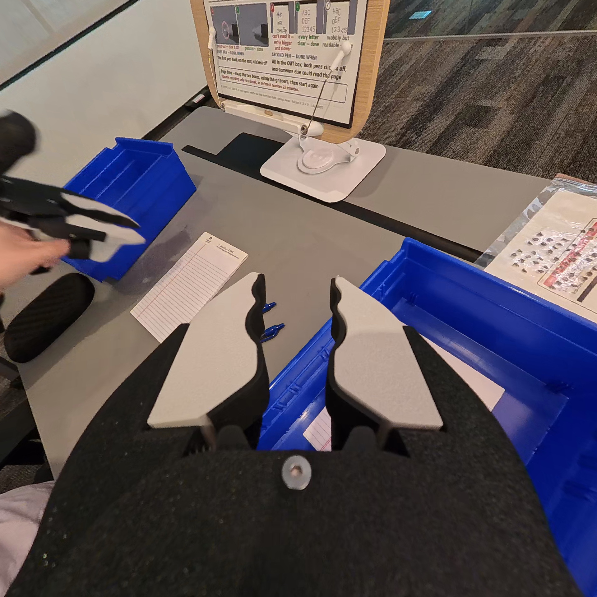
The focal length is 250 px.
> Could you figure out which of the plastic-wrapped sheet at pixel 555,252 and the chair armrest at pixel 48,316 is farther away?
The chair armrest.
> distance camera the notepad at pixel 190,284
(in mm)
About 449mm.
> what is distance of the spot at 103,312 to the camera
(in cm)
About 47.6cm.
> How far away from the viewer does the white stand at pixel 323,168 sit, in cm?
About 48.7cm.
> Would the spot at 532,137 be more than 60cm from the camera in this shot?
Yes.
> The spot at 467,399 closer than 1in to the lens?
No.
